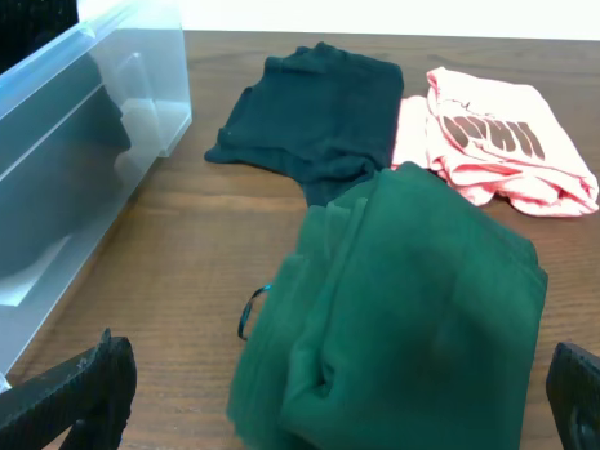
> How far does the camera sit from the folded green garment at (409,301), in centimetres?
I'd say 18.3 centimetres.
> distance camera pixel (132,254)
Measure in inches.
That's 11.7 inches.
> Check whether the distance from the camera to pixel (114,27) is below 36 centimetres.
yep
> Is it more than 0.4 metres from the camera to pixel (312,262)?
nope
